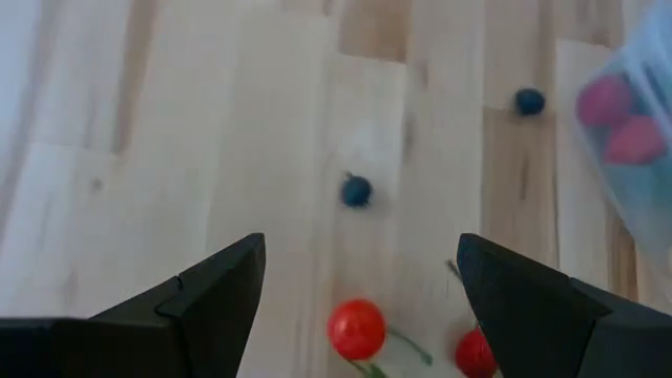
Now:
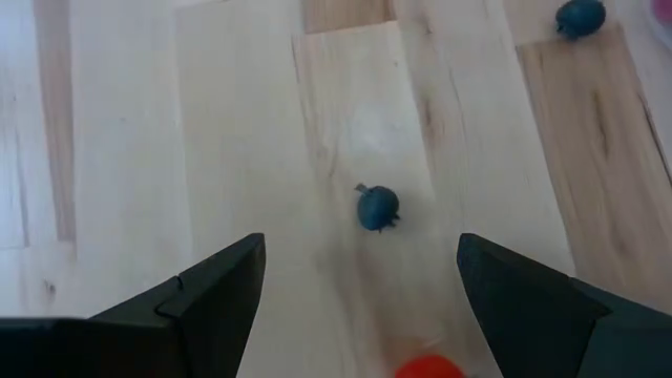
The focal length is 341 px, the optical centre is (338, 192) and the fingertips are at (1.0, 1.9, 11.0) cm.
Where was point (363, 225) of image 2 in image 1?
[343, 201]
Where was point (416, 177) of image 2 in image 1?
[388, 178]
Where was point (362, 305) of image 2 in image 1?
[328, 257]
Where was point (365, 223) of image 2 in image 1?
[345, 200]
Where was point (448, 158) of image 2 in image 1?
[414, 171]
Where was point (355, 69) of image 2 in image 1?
[366, 91]
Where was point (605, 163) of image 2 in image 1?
[519, 204]
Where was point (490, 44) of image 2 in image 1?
[467, 100]
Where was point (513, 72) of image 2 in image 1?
[477, 125]
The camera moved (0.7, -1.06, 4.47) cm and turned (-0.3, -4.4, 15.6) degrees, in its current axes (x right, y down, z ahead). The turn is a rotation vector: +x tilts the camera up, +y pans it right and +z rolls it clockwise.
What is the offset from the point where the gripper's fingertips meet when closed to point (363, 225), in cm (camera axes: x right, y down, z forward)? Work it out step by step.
In image 1: (343, 201)
Lens distortion: small
Corrected for the turn = (343, 201) rotated by (0.3, 4.4, -15.6) degrees = (371, 194)
Parallax in y = 194 - 225 = -31 px
Pixels from centre = 194 - 192 = 2 px
Depth = (focal length * move down - pixels from centre * move ahead) / parallax = (341 * (-1.06) - 2 * 4.47) / (-31) = (-361.46 - 8.94) / (-31) = -370.4 / (-31) = 11.9 cm
Right of the camera = (x - centre x) * depth / focal length = (363 - 338) * 11.9 / 341 = 0.9 cm
Down from the camera = (y - centre y) * depth / focal length = (225 - 192) * 11.9 / 341 = 1.2 cm
From the fingertips = (right, down, depth) - fingertips = (0.9, 1.2, 11.9) - (1.0, 1.9, 11.0) = (-0.1, -0.7, 0.9) cm
Between the fingers? maybe
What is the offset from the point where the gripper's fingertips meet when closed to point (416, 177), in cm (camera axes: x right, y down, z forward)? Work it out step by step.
In image 1: (388, 178)
Lens distortion: small
Corrected for the turn = (388, 178) rotated by (0.3, 4.4, -15.6) degrees = (409, 159)
Parallax in y = 159 - 177 = -18 px
Pixels from centre = 159 - 192 = -33 px
Depth = (focal length * move down - pixels from centre * move ahead) / parallax = (341 * (-1.06) - (-33) * 4.47) / (-18) = (-361.46 - (-147.51)) / (-18) = -213.95 / (-18) = 11.9 cm
Right of the camera = (x - centre x) * depth / focal length = (416 - 338) * 11.9 / 341 = 2.7 cm
Down from the camera = (y - centre y) * depth / focal length = (177 - 192) * 11.9 / 341 = -0.5 cm
From the fingertips = (right, down, depth) - fingertips = (2.7, -0.5, 11.9) - (1.0, 1.9, 11.0) = (1.7, -2.4, 0.9) cm
Between the fingers? no
